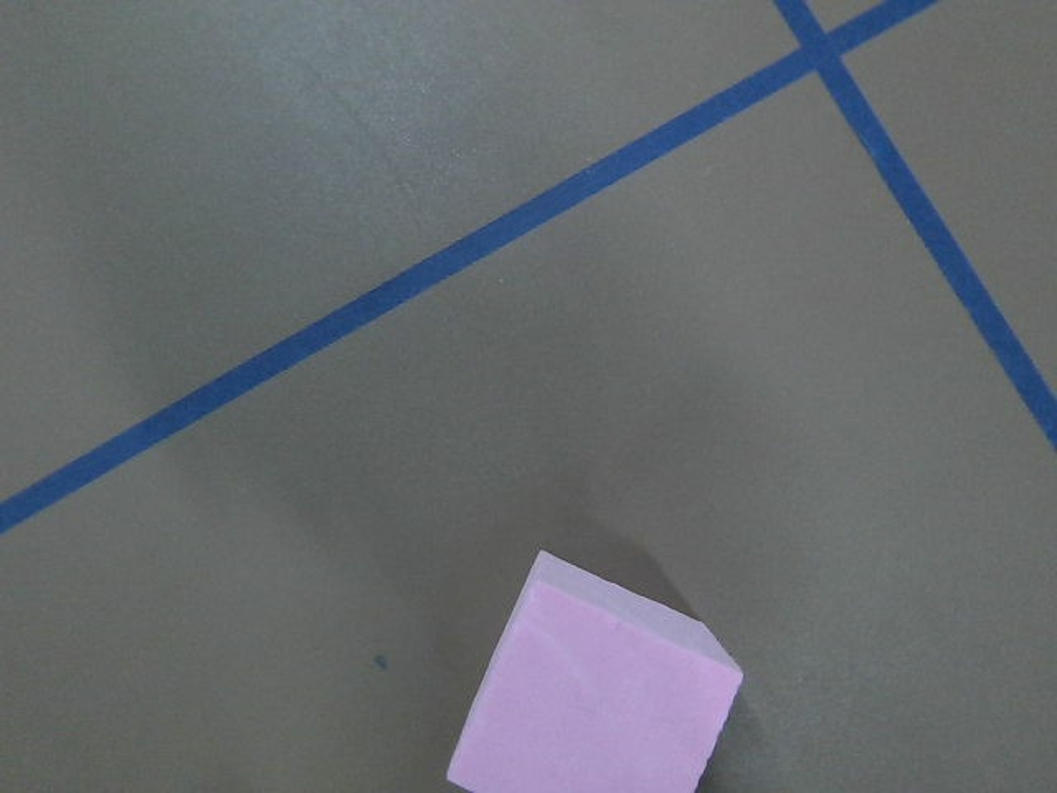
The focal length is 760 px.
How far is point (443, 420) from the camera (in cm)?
27.8
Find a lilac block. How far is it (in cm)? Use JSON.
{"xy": [606, 693], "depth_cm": 20.9}
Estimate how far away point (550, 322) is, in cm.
27.9
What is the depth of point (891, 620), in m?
0.267
